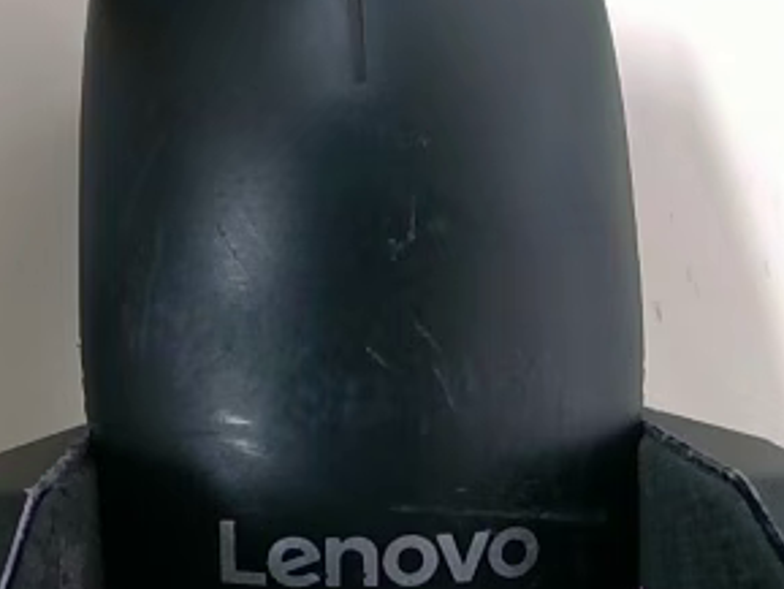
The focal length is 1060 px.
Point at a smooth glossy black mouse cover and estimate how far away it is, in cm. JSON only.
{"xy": [362, 329], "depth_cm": 8.7}
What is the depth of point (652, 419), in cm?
9.6
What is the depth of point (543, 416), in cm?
8.7
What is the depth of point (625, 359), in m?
0.094
